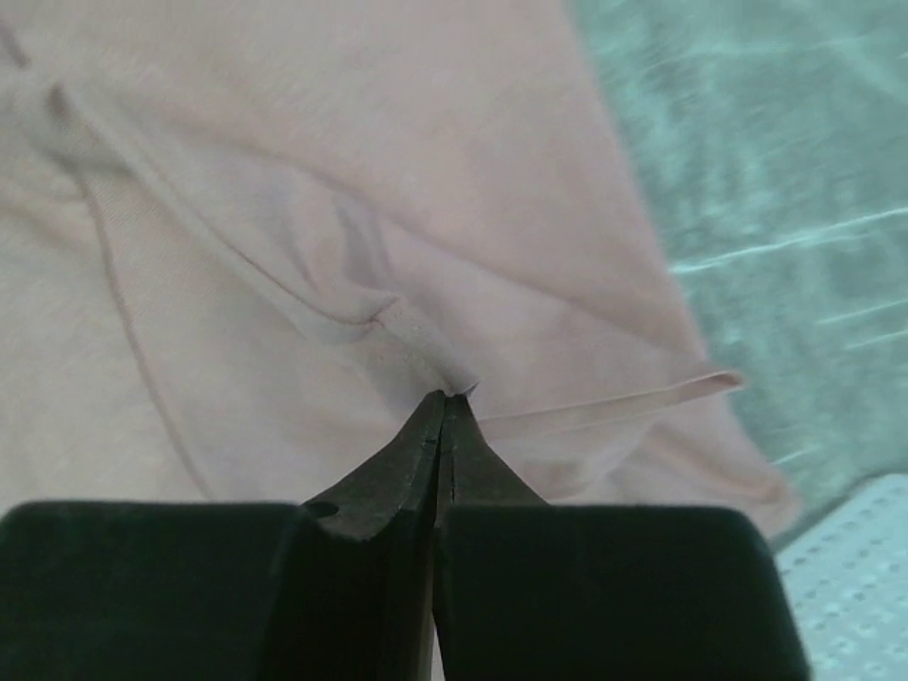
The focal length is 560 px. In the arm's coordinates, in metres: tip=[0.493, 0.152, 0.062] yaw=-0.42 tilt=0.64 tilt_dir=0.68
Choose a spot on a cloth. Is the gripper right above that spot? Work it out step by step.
Cloth: pixel (291, 216)
Where the gripper would land: (420, 369)
Gap right in the image ~ -0.034 m
Gap up in the image ~ 0.047 m
Image right, in the arm's axes = (cos(yaw), sin(yaw)) = (cos(-0.42), sin(-0.42)) = (0.913, -0.408)
Image up, in the arm's axes = (-sin(yaw), cos(yaw)) = (0.408, 0.913)
Move = gap right * image right + gap up * image up = -0.034 * (0.913, -0.408) + 0.047 * (0.408, 0.913) = (-0.012, 0.057) m
Goal = tip + move = (0.493, 0.152) + (-0.012, 0.057) = (0.481, 0.209) m
Length of the move = sqrt((-0.012)**2 + 0.057**2) = 0.058 m
Lined up (within 0.02 m)? 0.058 >= 0.02, so no
